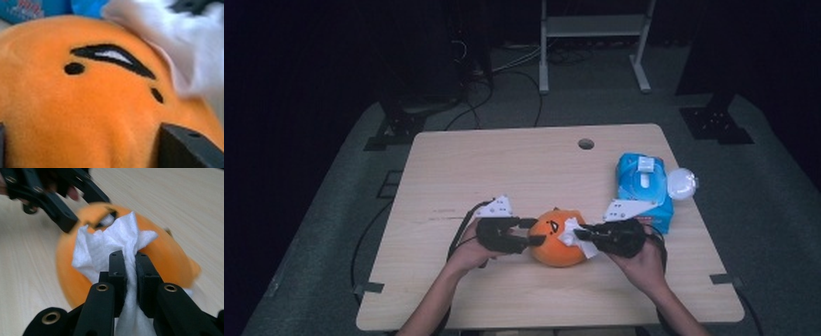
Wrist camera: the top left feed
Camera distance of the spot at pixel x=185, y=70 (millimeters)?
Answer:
approximately 140 millimeters
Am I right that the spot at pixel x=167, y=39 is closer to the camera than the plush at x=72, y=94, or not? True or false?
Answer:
false
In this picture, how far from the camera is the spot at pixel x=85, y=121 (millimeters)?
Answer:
approximately 95 millimeters
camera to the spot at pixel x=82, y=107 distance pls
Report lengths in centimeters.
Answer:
approximately 9.7 centimeters
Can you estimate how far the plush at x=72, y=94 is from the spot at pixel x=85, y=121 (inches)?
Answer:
approximately 0.3 inches
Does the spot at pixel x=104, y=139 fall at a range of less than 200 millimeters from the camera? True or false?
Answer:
true
